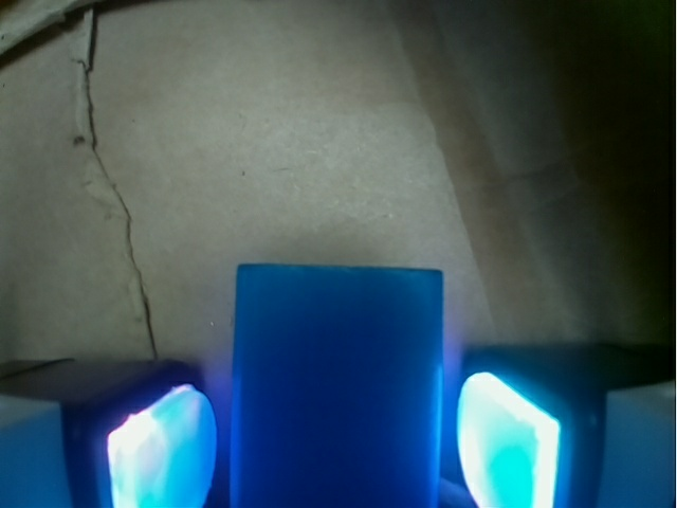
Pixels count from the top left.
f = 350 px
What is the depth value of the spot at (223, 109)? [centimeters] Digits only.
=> 6.5
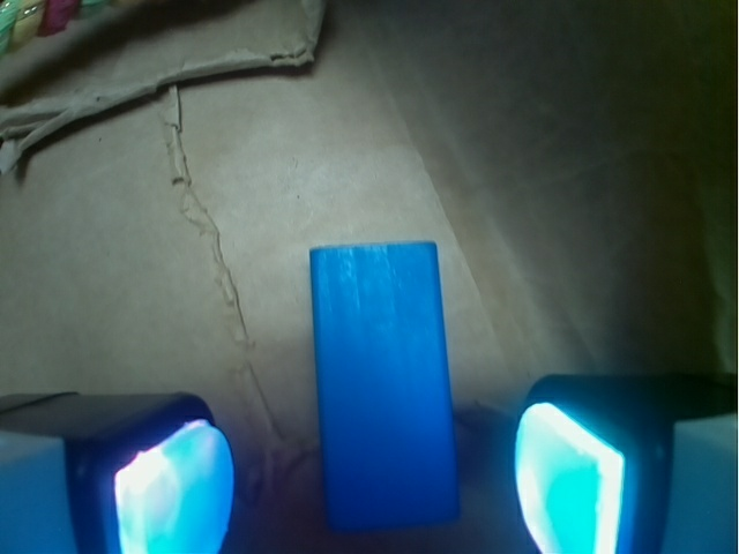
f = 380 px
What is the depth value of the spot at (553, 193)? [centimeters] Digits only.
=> 9.7
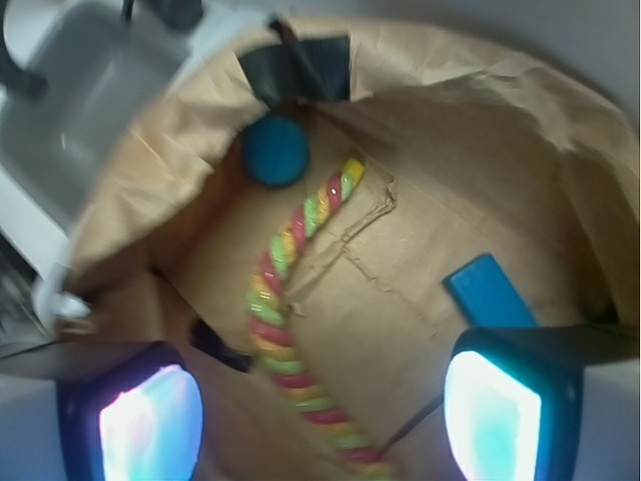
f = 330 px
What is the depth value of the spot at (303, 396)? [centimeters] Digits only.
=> 18.7
